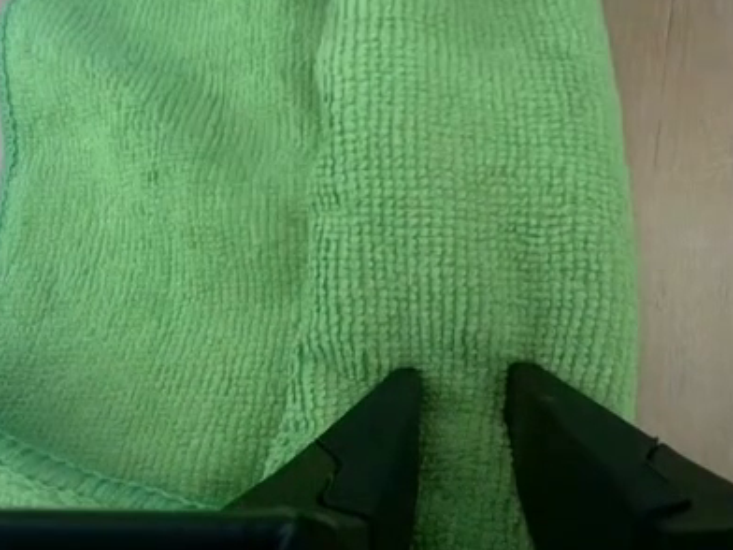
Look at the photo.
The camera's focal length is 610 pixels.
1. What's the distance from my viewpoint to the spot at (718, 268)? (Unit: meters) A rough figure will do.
0.10
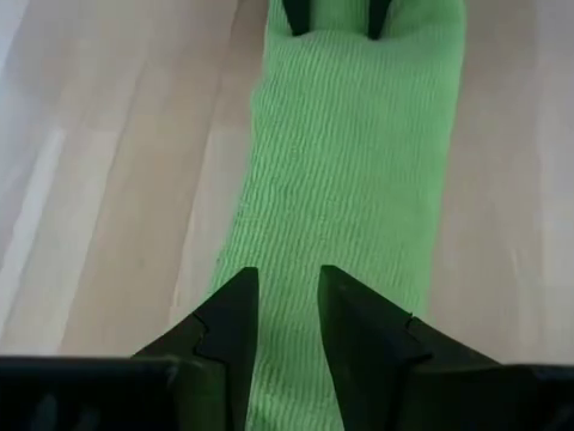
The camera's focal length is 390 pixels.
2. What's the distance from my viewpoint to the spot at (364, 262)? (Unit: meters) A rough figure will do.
0.14
